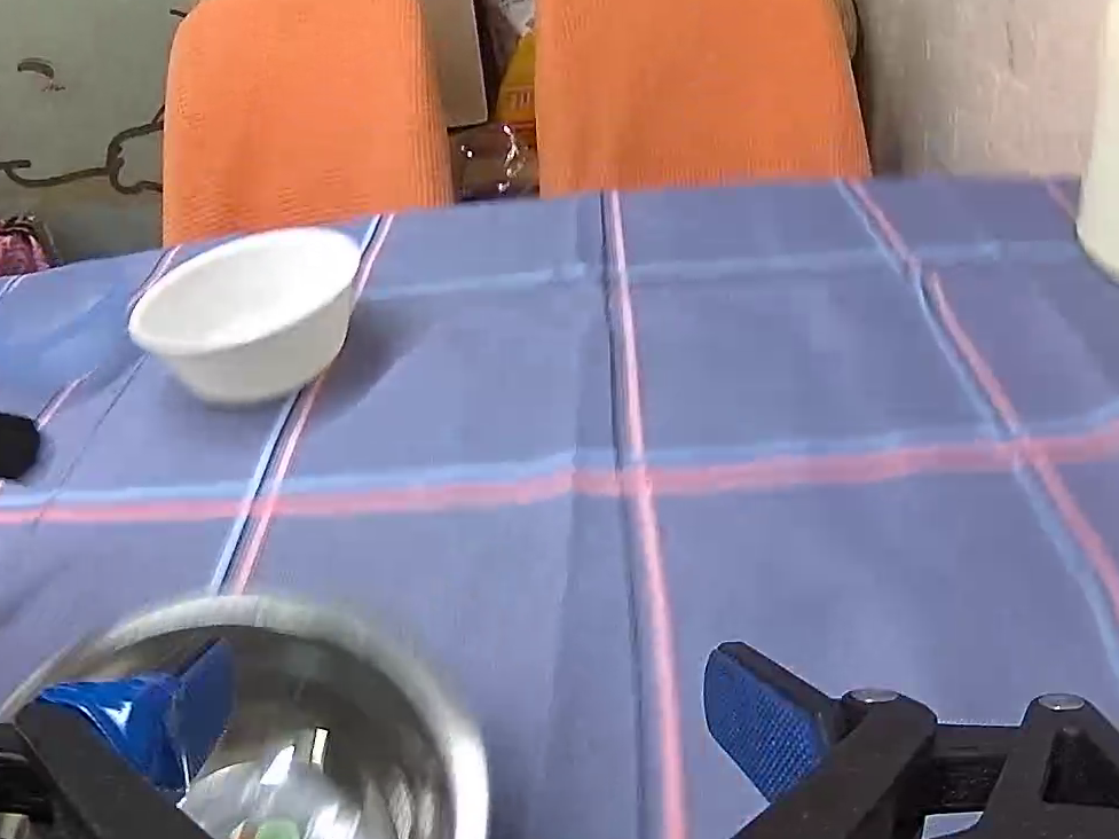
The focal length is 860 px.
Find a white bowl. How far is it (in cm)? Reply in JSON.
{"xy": [266, 346], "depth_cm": 36.7}
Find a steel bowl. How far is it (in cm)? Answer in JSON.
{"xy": [380, 770], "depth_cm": 20.6}
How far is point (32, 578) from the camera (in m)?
0.32
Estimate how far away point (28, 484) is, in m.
0.37
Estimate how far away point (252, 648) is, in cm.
21.0
